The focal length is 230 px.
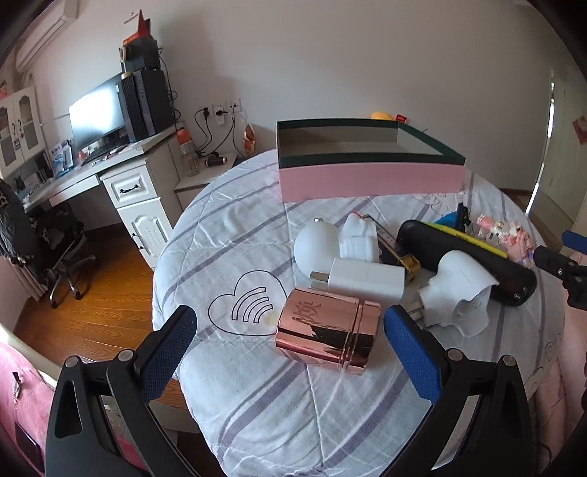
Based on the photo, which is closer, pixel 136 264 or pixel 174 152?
pixel 174 152

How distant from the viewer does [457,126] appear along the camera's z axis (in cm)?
122.6

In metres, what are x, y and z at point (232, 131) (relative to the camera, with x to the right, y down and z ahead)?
(-0.341, -0.671, 1.241)

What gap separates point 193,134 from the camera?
1.215 meters

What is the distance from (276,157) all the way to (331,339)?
37.1 centimetres

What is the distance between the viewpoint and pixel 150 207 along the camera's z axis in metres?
0.931

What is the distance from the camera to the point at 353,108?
1.201 meters

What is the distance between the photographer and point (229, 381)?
12.3 cm

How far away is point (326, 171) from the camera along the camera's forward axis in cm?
25.8

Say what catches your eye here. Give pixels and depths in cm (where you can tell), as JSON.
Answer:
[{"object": "open pink box", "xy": [367, 176], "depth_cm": 26.4}, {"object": "black cylinder", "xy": [511, 281]}, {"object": "office chair", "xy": [48, 235]}, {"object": "monitor", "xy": [97, 112]}, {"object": "rose-gold tin", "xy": [328, 332], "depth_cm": 10.8}, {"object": "white charger plug", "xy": [363, 281], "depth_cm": 13.6}]

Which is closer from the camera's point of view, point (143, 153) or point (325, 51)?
point (143, 153)

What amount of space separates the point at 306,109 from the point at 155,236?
1.127 metres

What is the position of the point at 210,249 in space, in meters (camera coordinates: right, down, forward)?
(-0.079, 0.008, 0.221)

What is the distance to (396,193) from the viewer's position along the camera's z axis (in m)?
0.281

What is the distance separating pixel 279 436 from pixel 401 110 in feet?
5.486

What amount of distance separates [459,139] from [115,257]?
2.854 metres

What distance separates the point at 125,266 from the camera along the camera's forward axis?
126.6cm

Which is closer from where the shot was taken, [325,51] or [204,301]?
[204,301]
